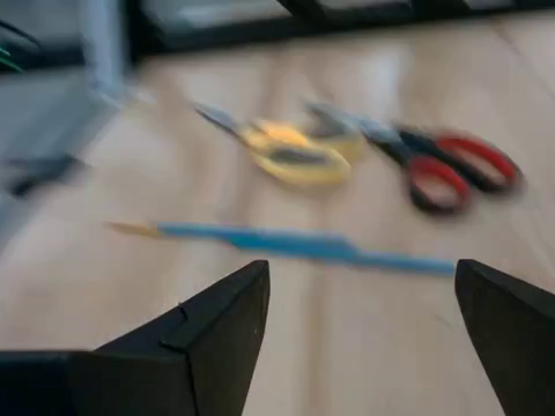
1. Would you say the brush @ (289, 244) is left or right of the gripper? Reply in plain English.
For the brush @ (289, 244), it's left.
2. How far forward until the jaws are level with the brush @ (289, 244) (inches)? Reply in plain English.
It's 4.4 inches.
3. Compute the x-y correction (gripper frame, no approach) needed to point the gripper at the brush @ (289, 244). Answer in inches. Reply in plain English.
Go 1.3 inches to the left and 1.7 inches down.
